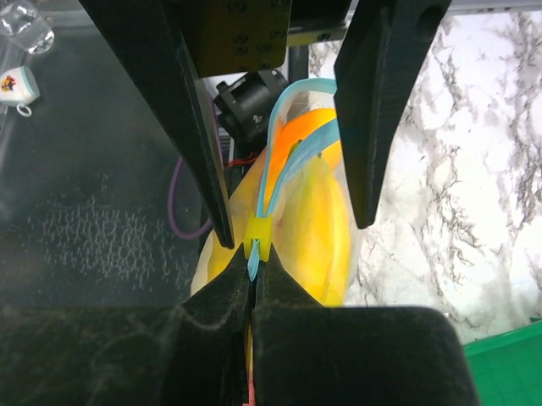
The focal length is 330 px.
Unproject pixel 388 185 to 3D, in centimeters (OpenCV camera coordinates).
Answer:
(16.6, -2.9, 47.9)

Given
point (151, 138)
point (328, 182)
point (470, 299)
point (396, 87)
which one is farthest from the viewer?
point (151, 138)

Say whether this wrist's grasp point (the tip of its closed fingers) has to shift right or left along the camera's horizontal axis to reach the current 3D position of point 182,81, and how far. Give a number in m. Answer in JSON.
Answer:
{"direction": "left", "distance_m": 0.021}

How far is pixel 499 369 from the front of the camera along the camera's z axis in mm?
394

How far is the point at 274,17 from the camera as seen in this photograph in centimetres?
12.2

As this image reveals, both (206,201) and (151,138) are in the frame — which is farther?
(151,138)

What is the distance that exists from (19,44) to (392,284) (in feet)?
2.549

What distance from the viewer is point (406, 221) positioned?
1.513 feet

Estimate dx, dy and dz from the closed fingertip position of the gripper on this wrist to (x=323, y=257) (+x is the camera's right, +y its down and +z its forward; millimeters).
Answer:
(36, 12, 53)

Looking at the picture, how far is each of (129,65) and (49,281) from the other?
20.52 inches

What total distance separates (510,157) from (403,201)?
0.169 metres

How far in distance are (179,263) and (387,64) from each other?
1.414ft

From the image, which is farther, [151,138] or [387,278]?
[151,138]

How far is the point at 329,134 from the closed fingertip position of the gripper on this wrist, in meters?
0.085

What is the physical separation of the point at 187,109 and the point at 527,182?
0.523m

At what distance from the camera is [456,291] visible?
1.404 ft

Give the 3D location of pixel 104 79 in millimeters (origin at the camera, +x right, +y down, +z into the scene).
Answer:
(-304, -226, 590)

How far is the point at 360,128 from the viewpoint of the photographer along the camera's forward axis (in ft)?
0.400

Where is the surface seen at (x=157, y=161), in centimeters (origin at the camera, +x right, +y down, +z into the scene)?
(-18.4, -7.0, 52.7)

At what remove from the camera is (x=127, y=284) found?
0.475 m

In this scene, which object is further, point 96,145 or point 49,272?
point 96,145

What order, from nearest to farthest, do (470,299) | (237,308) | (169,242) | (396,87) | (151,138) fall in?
(237,308)
(396,87)
(470,299)
(169,242)
(151,138)

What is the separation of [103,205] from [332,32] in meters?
0.479

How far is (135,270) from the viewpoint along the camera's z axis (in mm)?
480

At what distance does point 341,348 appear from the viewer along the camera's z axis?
30mm

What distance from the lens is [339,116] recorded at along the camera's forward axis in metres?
0.144

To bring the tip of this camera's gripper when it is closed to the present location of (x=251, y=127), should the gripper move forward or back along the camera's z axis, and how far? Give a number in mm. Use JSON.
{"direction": "forward", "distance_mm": 246}
